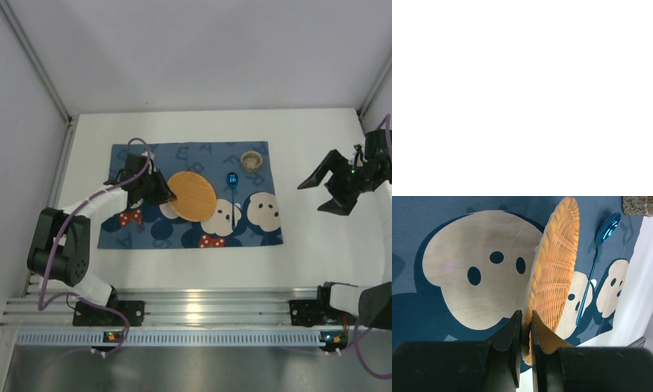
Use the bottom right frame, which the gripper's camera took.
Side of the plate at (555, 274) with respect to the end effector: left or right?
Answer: right
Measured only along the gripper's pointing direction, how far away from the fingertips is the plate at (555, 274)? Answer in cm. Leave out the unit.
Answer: 7.5
